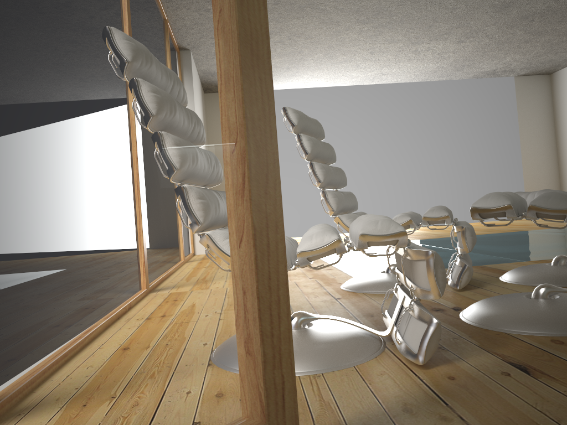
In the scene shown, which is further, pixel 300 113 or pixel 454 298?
pixel 300 113

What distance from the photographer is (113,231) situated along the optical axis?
622mm

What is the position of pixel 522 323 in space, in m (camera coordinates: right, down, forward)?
(0.74, 0.39, 1.52)

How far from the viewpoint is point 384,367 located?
4.21 feet

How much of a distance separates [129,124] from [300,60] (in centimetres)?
622

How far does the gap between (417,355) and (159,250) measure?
2.74 feet

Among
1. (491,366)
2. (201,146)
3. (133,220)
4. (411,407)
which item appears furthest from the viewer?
(491,366)

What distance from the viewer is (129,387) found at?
2.04ft

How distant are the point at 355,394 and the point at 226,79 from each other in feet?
2.50

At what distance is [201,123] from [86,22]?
209 millimetres

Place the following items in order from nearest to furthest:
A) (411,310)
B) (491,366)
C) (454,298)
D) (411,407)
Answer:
(411,407) → (491,366) → (411,310) → (454,298)

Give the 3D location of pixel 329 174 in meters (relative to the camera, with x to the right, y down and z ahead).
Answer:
(0.24, -0.12, 2.54)

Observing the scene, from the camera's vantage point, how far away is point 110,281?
2.01 ft

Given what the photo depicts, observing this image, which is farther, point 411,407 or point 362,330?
point 362,330

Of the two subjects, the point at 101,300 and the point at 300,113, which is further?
the point at 300,113

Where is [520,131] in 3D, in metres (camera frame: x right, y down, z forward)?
(4.07, -1.13, 8.41)

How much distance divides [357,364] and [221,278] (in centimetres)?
72

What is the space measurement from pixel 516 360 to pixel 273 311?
791 millimetres

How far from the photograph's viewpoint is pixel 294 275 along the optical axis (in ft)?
10.8

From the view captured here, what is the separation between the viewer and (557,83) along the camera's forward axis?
8.33 metres

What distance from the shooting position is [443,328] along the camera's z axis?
1625 mm

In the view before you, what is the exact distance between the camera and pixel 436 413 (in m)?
0.99

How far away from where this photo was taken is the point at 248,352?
31.0 inches
